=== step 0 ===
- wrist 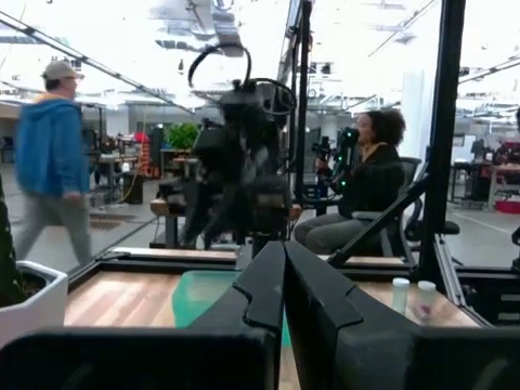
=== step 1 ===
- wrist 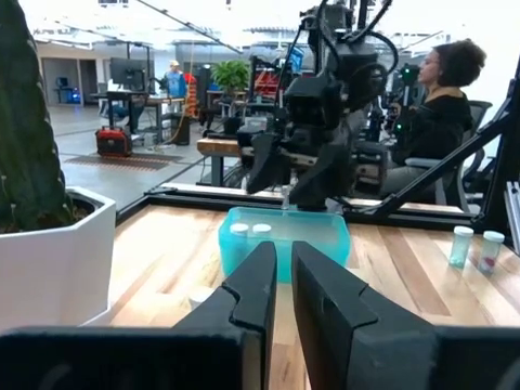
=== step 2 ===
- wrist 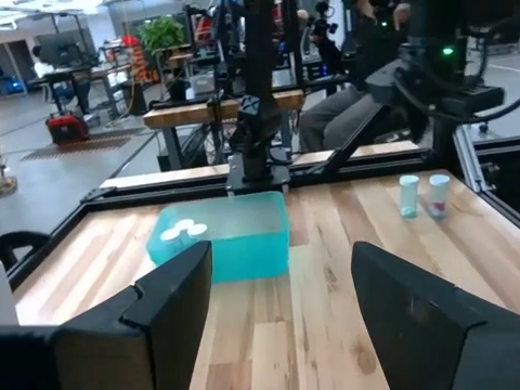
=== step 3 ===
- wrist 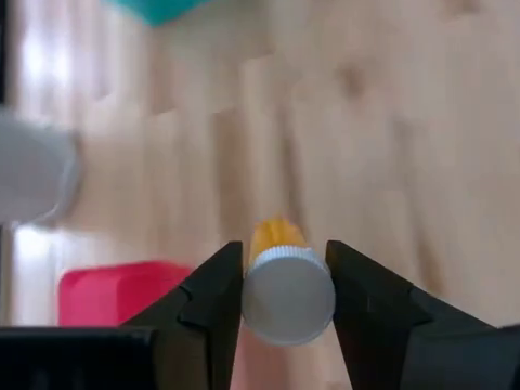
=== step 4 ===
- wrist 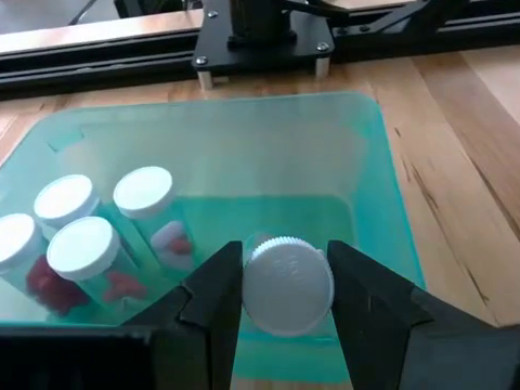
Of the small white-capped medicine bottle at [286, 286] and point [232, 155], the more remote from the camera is point [232, 155].
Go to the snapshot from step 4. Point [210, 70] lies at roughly 0.31m from the camera.
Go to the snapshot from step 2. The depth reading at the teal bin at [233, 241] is 0.44m.
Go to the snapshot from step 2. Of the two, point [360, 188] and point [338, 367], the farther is point [360, 188].
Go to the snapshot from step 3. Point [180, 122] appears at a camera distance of 0.39m.
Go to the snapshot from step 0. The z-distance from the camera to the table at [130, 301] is 0.63m.
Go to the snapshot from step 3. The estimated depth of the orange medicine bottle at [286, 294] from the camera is 0.09m.
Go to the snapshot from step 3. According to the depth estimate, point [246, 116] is 0.37m from the camera.
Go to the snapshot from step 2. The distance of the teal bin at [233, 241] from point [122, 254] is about 0.23m.
